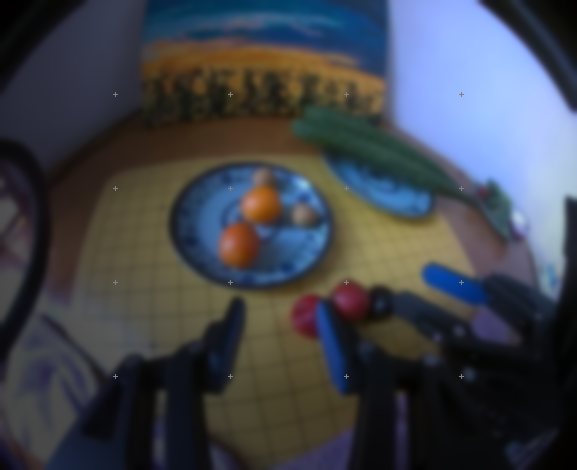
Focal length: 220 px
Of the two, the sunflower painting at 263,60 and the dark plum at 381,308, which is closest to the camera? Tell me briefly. It's the dark plum.
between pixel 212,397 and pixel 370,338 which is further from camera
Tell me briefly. pixel 370,338
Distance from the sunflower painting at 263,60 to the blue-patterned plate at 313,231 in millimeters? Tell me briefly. Roughly 325 millimetres.
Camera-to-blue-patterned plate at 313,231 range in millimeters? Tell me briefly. I'd say 200 millimetres.
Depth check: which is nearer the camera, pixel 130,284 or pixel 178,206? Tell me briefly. Pixel 130,284 is closer to the camera.
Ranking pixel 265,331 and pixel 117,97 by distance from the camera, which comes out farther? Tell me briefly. Pixel 117,97 lies farther out.
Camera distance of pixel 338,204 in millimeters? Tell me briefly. It's about 237 millimetres away.
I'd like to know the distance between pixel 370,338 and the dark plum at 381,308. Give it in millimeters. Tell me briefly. Around 29 millimetres.
